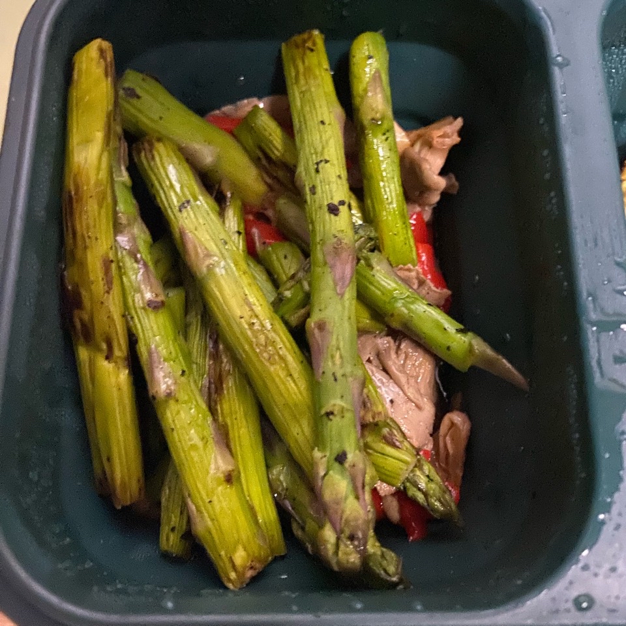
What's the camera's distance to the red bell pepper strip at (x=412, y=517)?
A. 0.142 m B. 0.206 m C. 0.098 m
B
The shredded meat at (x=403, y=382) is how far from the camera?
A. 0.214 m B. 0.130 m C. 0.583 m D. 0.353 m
A
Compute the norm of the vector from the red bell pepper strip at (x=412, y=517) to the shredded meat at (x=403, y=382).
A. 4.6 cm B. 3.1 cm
B
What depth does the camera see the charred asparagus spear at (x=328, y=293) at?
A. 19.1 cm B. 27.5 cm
A
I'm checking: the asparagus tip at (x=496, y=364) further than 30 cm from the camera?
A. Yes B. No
B
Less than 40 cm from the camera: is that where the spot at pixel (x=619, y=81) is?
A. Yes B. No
A
